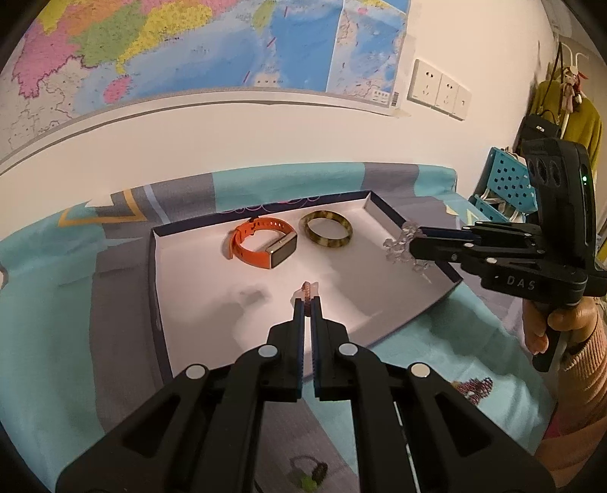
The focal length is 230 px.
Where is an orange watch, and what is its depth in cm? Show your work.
Location: (266, 259)
Edge pixels: (232, 232), (294, 251)
Apparent span = sqrt((294 - 232)**2 + (251 - 232)**2) = 65 px
Physical span ~ 6.8 cm
Depth = focal length * physical span / apparent span = 230 * 6.8 / 65 = 24.1 cm
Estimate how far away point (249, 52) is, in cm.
20.2
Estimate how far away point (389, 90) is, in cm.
31.8
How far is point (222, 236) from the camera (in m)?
0.25
